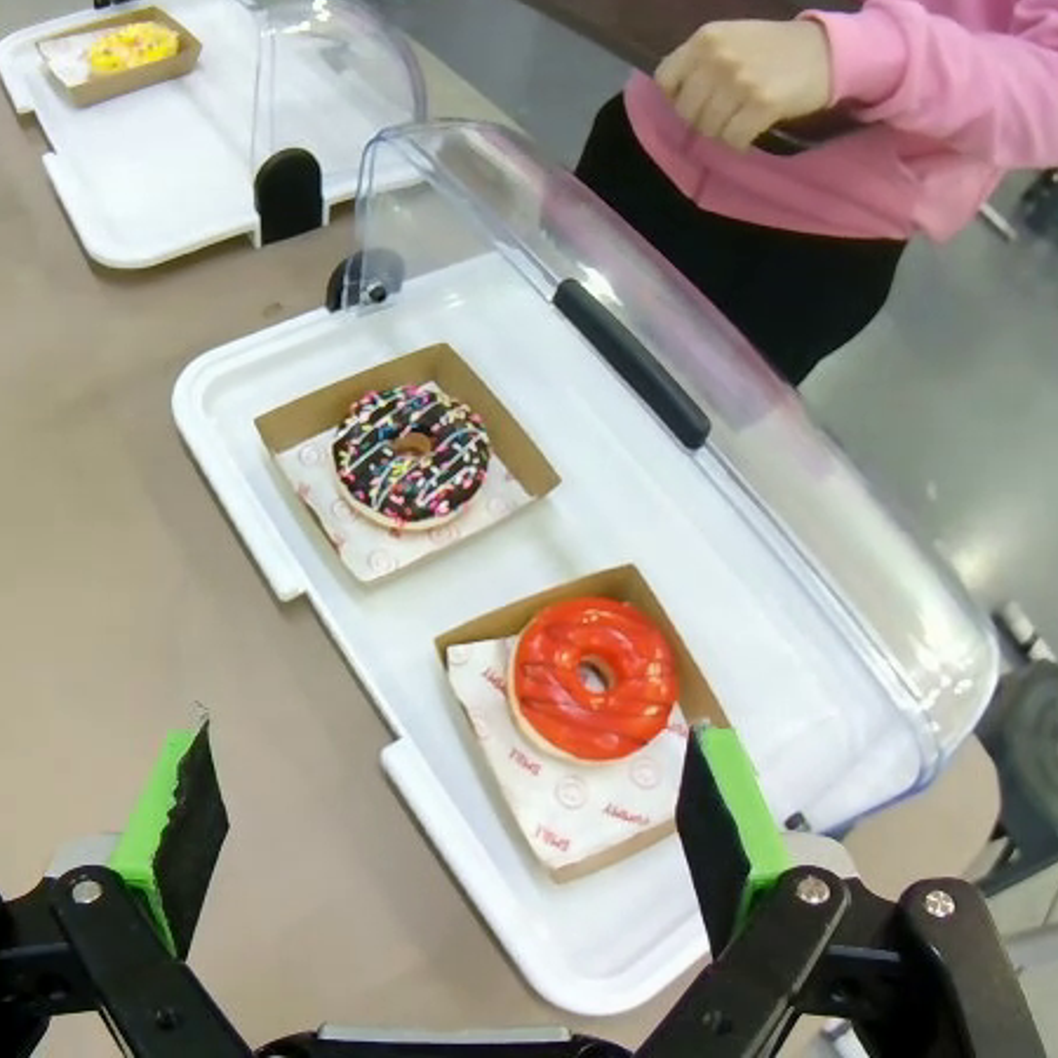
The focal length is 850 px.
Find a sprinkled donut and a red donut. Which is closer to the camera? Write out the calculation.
Sprinkled donut: pixel (412, 452), depth ≈ 49.8 cm
Red donut: pixel (596, 715), depth ≈ 42.7 cm
Depths: 42.7 < 49.8
Closer to the camera: red donut
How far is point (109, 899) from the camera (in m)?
0.089
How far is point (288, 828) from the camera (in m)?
0.413
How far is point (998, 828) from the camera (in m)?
1.091
